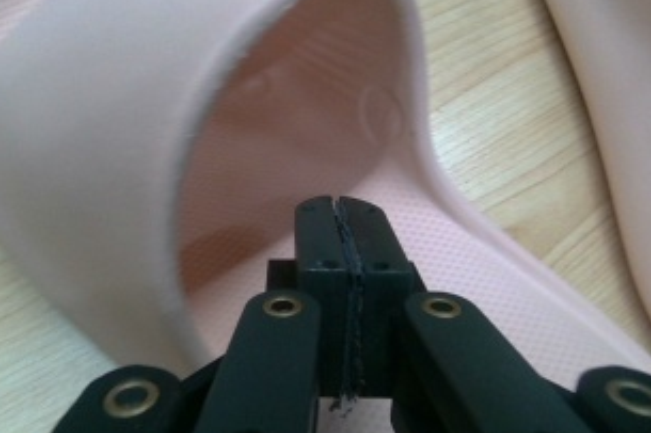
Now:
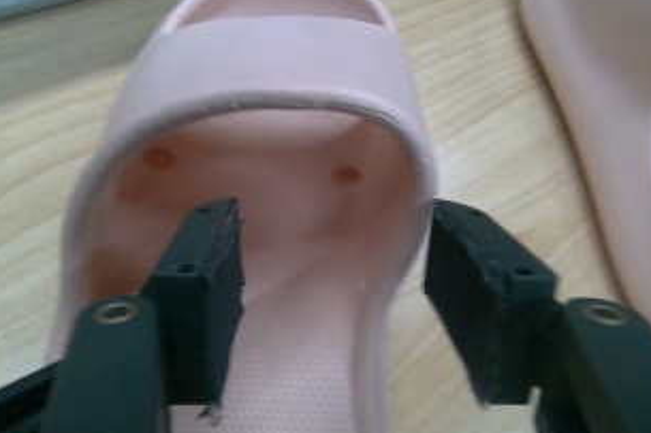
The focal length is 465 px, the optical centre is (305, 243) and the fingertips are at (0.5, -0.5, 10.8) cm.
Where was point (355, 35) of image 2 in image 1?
out of view
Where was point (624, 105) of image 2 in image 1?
out of view
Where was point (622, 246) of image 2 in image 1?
[639, 241]
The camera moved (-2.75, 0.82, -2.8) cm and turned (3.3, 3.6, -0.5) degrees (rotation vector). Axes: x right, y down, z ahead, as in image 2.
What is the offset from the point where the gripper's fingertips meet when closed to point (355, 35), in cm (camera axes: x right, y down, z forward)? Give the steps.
In image 1: out of view, so can't triangulate
Depth by eye ~ 10.1 cm
Right of the camera = (x - centre x) * depth / focal length = (355 - 305) * 10.1 / 465 = 1.1 cm
Down from the camera = (y - centre y) * depth / focal length = (35 - 243) * 10.1 / 465 = -4.5 cm
From the fingertips = (right, down, depth) - fingertips = (1.1, -4.5, 10.1) - (0.5, -0.5, 10.8) = (0.6, -4.0, -0.7) cm
Between the fingers? no
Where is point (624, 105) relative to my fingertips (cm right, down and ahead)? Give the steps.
In image 1: out of view, so can't triangulate
Depth by eye ~ 19.8 cm
Right of the camera ~ 13.7 cm
Down from the camera ~ -6.0 cm
From the fingertips = (right, down, depth) - fingertips = (13.7, -6.0, 19.8) - (0.5, -0.5, 10.8) = (13.2, -5.5, 9.0) cm
Between the fingers? no
